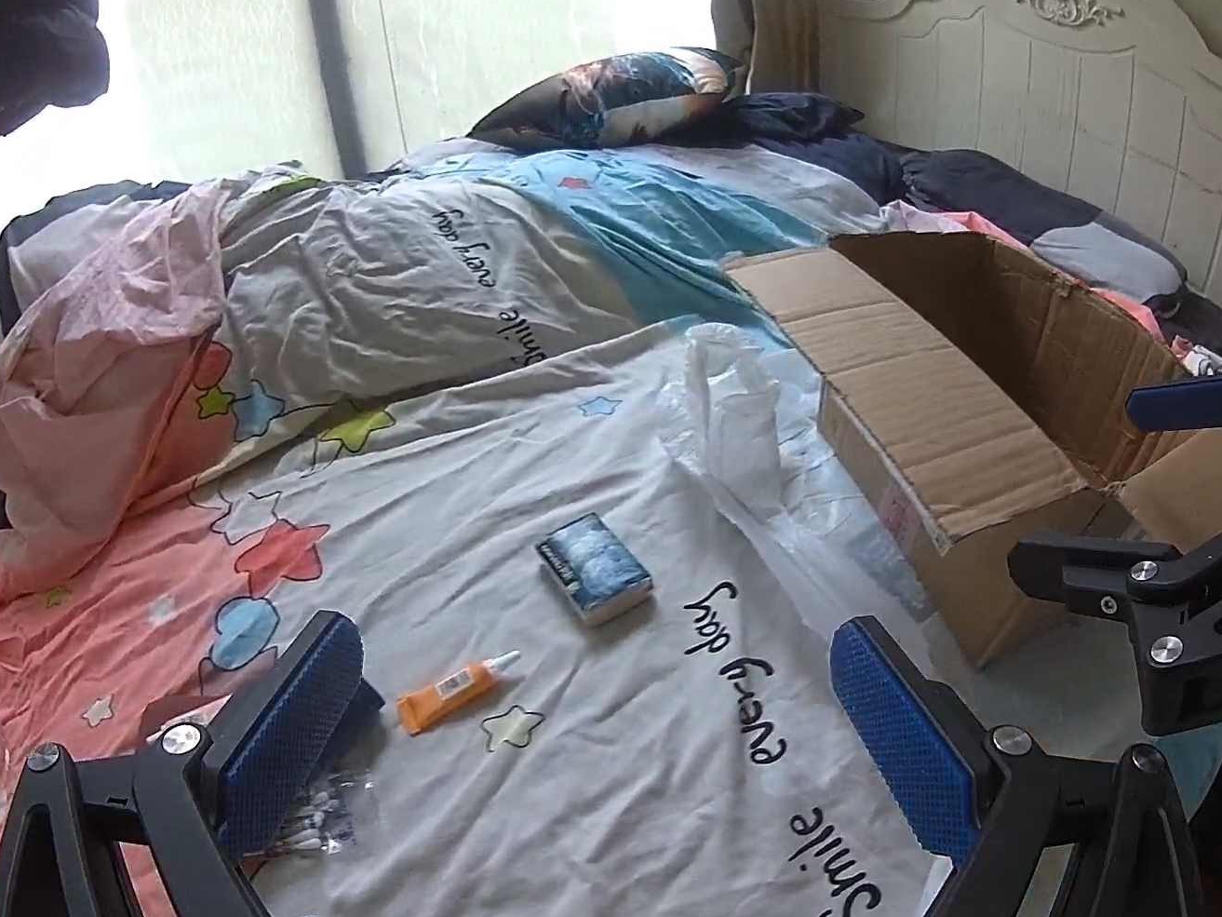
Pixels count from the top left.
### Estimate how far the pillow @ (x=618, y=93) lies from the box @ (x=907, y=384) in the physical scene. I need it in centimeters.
As the crow flies, the box @ (x=907, y=384) to the pillow @ (x=618, y=93) is 69.2 cm.

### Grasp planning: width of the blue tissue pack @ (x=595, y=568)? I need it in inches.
The estimated width of the blue tissue pack @ (x=595, y=568) is 1.7 in.

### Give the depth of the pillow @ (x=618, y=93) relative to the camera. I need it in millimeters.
From the viewpoint of this photo, the pillow @ (x=618, y=93) is 700 mm away.

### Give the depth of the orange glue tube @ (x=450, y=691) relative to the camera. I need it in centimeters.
In camera coordinates, the orange glue tube @ (x=450, y=691) has a depth of 28.4 cm.

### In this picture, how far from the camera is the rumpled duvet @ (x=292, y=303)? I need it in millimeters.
Looking through the camera, the rumpled duvet @ (x=292, y=303) is about 476 mm away.

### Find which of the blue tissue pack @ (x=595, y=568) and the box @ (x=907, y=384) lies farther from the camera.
Between the box @ (x=907, y=384) and the blue tissue pack @ (x=595, y=568), the one that lies farther from the camera is the blue tissue pack.

